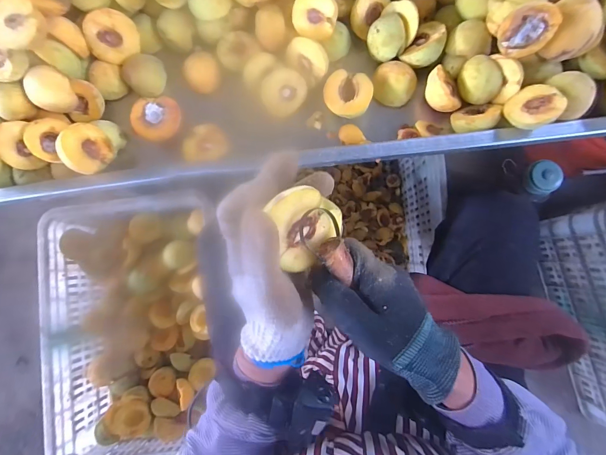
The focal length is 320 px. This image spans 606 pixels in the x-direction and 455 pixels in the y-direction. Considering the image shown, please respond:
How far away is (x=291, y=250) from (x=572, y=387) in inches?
39.34

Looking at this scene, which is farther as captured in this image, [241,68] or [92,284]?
[92,284]

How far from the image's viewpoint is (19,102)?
478 millimetres

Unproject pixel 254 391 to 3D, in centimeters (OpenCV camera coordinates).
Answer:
(-4.0, 13.8, 27.2)

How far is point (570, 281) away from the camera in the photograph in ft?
2.58

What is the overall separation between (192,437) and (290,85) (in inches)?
17.59

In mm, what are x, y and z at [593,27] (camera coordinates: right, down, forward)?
(345, -237, 384)

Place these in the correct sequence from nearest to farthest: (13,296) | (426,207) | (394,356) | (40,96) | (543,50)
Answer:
(394,356)
(543,50)
(40,96)
(426,207)
(13,296)

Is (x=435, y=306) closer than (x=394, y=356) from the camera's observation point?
No

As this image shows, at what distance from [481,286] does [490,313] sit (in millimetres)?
56

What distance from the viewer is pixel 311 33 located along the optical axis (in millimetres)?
468

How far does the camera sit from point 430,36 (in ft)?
1.55

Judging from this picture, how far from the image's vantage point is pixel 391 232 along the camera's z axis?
88.0 centimetres

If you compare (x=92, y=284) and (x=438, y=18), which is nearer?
(x=438, y=18)

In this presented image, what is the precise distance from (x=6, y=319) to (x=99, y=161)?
0.82 metres

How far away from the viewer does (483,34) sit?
446mm

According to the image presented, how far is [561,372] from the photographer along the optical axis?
2.788 ft

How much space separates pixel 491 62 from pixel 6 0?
649 millimetres

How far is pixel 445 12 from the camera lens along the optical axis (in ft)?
1.67

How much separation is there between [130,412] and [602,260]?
103.4 centimetres

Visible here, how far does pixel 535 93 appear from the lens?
417mm

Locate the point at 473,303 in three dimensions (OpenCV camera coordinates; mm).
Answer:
(223, 99, 424)

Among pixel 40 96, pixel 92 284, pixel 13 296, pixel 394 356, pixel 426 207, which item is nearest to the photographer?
pixel 394 356
